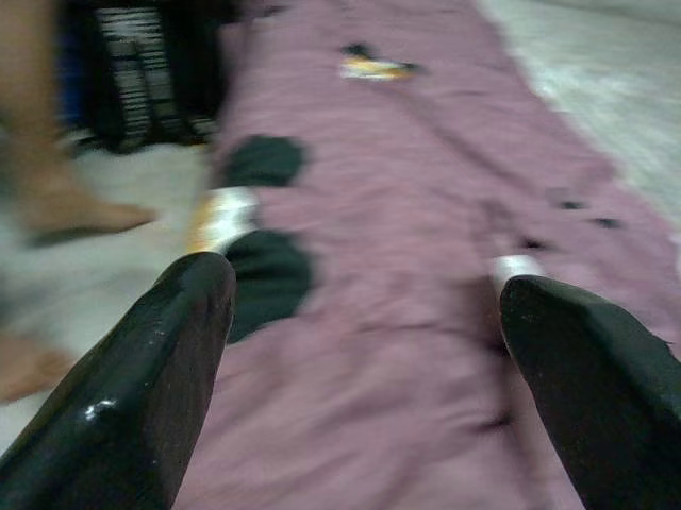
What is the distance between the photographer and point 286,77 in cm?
55.1

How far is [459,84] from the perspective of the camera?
592 millimetres

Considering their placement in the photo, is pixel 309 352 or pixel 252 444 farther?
pixel 309 352

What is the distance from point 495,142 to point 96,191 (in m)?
0.866

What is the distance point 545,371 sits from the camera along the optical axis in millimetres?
84

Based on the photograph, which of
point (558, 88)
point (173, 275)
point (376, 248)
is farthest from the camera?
point (558, 88)

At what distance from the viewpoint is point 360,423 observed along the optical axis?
206mm

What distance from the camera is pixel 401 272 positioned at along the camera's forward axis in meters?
0.299

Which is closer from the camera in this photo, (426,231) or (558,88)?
(426,231)

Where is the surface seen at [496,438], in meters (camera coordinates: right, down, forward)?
(0.070, 0.085, 0.196)

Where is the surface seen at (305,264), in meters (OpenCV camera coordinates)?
(-0.024, 0.008, 0.290)

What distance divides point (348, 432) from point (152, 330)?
0.522 ft

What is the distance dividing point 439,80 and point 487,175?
23.9cm

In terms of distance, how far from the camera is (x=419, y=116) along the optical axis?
0.499m

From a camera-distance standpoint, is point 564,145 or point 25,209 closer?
point 564,145

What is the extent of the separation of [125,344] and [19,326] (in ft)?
2.926

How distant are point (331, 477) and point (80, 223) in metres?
0.830

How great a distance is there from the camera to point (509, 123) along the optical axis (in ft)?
1.697

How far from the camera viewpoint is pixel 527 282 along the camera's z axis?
3.64 inches

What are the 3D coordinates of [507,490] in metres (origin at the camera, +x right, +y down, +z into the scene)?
(0.067, 0.097, 0.175)

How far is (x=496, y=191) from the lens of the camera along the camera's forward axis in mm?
399

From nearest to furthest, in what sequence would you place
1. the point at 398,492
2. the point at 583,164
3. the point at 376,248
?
the point at 398,492 < the point at 376,248 < the point at 583,164

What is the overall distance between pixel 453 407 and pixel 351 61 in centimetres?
53.8
